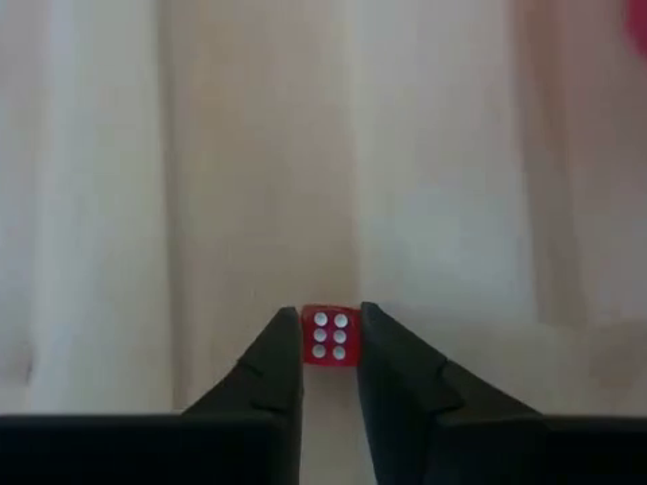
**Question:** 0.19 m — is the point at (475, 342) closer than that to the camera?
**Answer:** yes

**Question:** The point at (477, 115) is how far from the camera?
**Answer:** 0.121 m

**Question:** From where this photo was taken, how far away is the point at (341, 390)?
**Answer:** 0.110 m

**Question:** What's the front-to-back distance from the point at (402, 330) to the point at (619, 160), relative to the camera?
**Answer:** 0.027 m

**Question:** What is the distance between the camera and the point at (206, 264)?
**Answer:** 0.115 m

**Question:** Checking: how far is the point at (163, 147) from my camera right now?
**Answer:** 0.119 m

